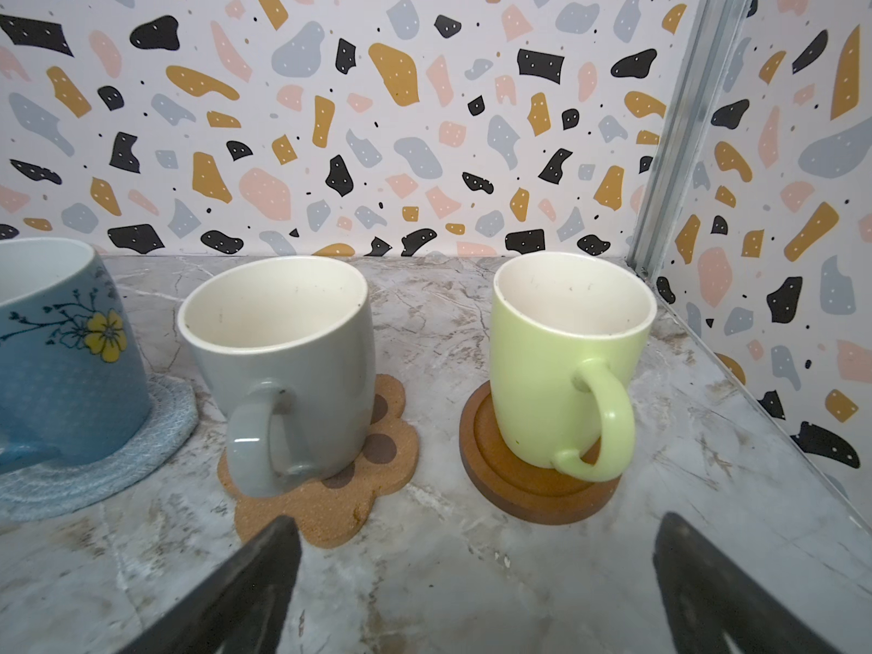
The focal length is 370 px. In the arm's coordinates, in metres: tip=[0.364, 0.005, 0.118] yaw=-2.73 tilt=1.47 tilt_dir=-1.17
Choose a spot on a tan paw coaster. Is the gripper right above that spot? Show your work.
Tan paw coaster: at (324, 510)
Going straight down, the gripper lands: below the picture
Offset right in the picture ≈ -0.077 m
Offset up in the picture ≈ 0.066 m
Picture right, in the arm's axes = (cos(yaw), sin(yaw)) = (cos(-2.73), sin(-2.73)) = (-0.916, -0.400)
Picture up, in the arm's axes = (-sin(yaw), cos(yaw)) = (0.400, -0.916)
Move = offset right · picture right + offset up · picture up = -0.077 · (-0.916, -0.400) + 0.066 · (0.400, -0.916) = (0.097, -0.030) m
Target = tip + move = (0.364, 0.005) + (0.097, -0.030) = (0.461, -0.025) m
Distance to move = √(0.097² + (-0.030)²) = 0.102 m
Lined up (within 0.02 m)? 0.102 ≥ 0.02, so no
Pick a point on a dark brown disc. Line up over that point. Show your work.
Dark brown disc: at (535, 486)
Going straight down, the gripper lands: below the picture
Offset right in the picture ≈ 0.041 m
Offset up in the picture ≈ 0.080 m
Picture right, in the arm's axes = (cos(yaw), sin(yaw)) = (cos(-2.73), sin(-2.73)) = (-0.916, -0.400)
Picture up, in the arm's axes = (-sin(yaw), cos(yaw)) = (0.400, -0.916)
Move = offset right · picture right + offset up · picture up = 0.041 · (-0.916, -0.400) + 0.080 · (0.400, -0.916) = (-0.006, -0.090) m
Target = tip + move = (0.364, 0.005) + (-0.006, -0.090) = (0.358, -0.085) m
Distance to move = √((-0.006)² + (-0.090)²) = 0.090 m
Already lined up (within 0.02 m)? 0.090 ≥ 0.02, so no
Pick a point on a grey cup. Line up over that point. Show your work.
Grey cup: at (291, 362)
Going straight down, the gripper lands: below the picture
Offset right in the picture ≈ -0.074 m
Offset up in the picture ≈ 0.066 m
Picture right, in the arm's axes = (cos(yaw), sin(yaw)) = (cos(-2.73), sin(-2.73)) = (-0.916, -0.400)
Picture up, in the arm's axes = (-sin(yaw), cos(yaw)) = (0.400, -0.916)
Move = offset right · picture right + offset up · picture up = -0.074 · (-0.916, -0.400) + 0.066 · (0.400, -0.916) = (0.094, -0.031) m
Target = tip + move = (0.364, 0.005) + (0.094, -0.031) = (0.458, -0.026) m
Distance to move = √(0.094² + (-0.031)²) = 0.099 m
Already lined up (within 0.02 m)? 0.099 ≥ 0.02, so no
